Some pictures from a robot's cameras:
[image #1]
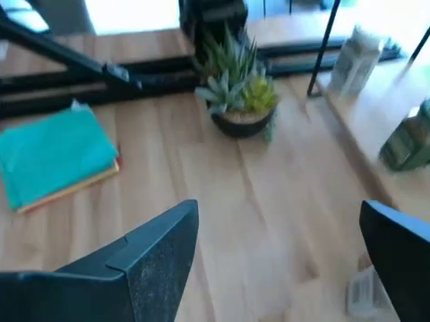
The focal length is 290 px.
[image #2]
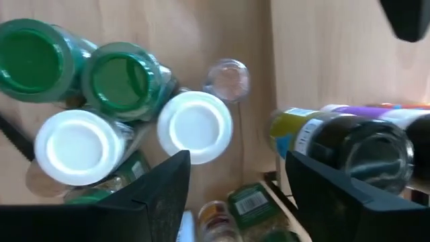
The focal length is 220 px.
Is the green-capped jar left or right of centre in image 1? Right.
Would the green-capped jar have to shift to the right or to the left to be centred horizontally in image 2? Right.
